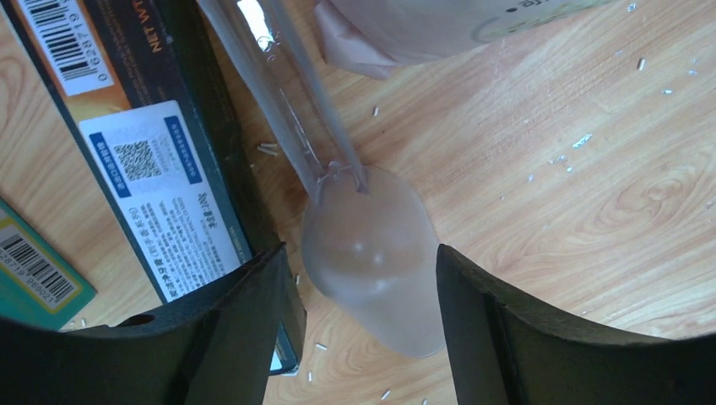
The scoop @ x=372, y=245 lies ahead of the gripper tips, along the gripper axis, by 0.6 cm.
